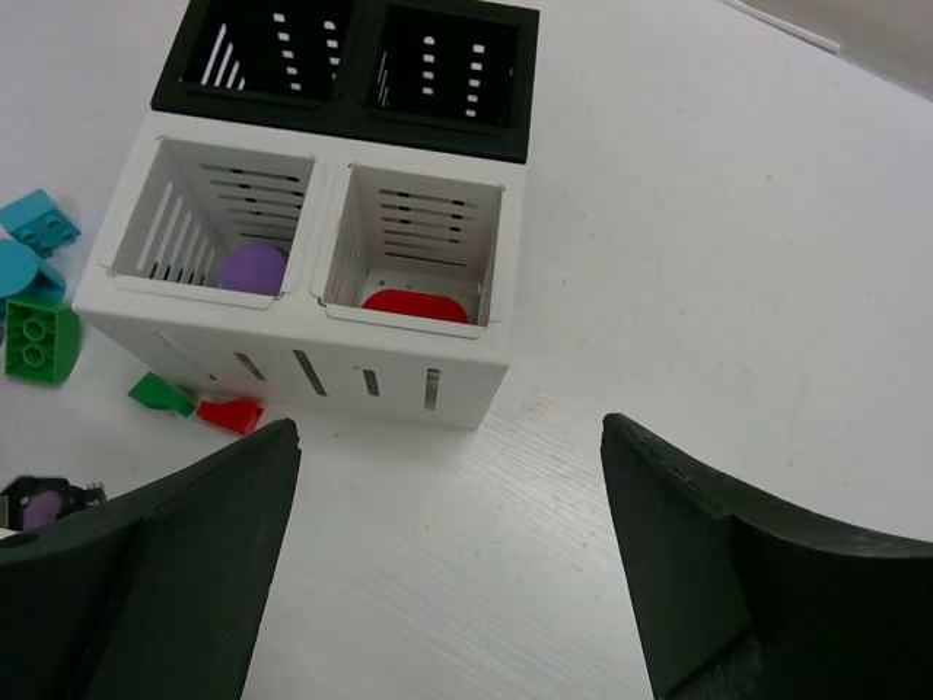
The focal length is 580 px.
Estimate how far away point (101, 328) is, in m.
0.260
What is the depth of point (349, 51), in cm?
30.0
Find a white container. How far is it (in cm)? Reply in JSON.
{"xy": [368, 219], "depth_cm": 31.9}
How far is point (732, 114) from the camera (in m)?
0.485
